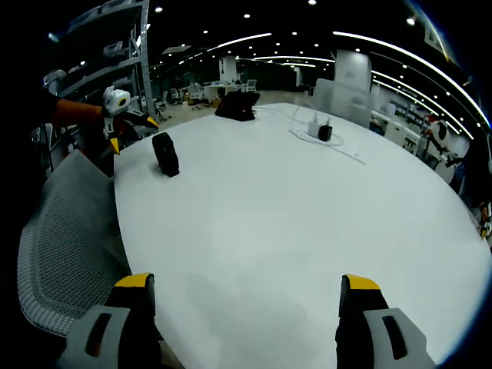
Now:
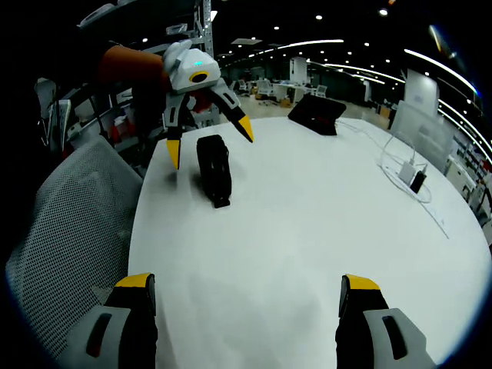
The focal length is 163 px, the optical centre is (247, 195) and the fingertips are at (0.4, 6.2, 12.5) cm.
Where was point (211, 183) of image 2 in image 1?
[165, 163]
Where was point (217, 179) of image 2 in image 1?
[169, 160]
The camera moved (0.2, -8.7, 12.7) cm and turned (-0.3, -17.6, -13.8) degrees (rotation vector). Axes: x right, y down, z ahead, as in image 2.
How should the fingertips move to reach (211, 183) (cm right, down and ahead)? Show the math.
Match in image 1: (165, 163)
Lens distortion: too large to triangulate
Estimated depth ≈ 24.0 cm
Right of the camera ≈ -5.5 cm
Down from the camera ≈ -1.8 cm
From the fingertips = (right, down, depth) - fingertips = (-5.5, -1.8, 24.0) - (0.4, 6.2, 12.5) = (-5.9, -8.0, 11.5) cm
Between the fingers? no
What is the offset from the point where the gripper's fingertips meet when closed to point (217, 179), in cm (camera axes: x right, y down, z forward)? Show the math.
Match in image 1: (169, 160)
Lens distortion: too large to triangulate
Estimated depth ≈ 23.7 cm
Right of the camera = (x - centre x) * depth / focal length = (217 - 247) * 23.7 / 163 = -4.4 cm
Down from the camera = (y - centre y) * depth / focal length = (179 - 195) * 23.7 / 163 = -2.3 cm
From the fingertips = (right, down, depth) - fingertips = (-4.4, -2.3, 23.7) - (0.4, 6.2, 12.5) = (-4.8, -8.5, 11.2) cm
Between the fingers? no
